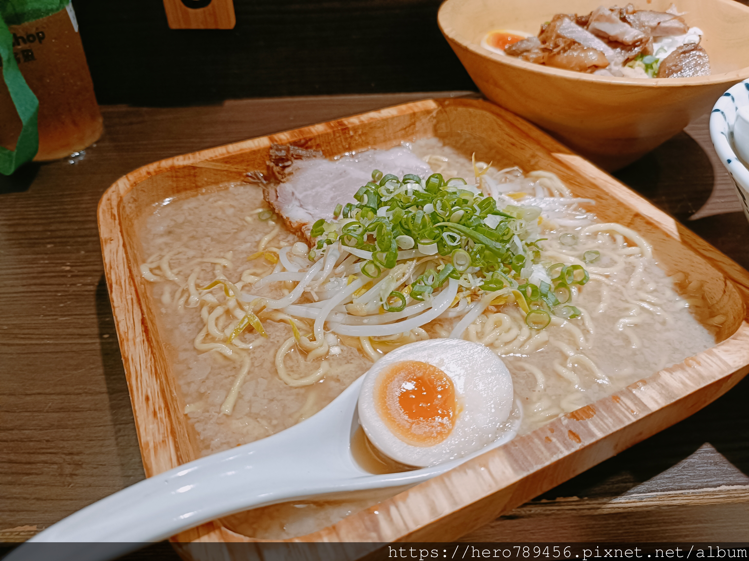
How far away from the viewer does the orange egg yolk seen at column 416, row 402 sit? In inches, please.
roughly 7.3in
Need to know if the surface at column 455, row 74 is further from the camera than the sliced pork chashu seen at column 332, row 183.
yes
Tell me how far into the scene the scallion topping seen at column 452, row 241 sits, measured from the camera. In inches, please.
roughly 9.0in
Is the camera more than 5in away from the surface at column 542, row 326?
yes
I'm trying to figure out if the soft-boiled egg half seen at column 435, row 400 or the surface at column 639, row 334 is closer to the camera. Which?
the soft-boiled egg half seen at column 435, row 400
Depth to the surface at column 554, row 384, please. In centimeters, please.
roughly 20.4cm
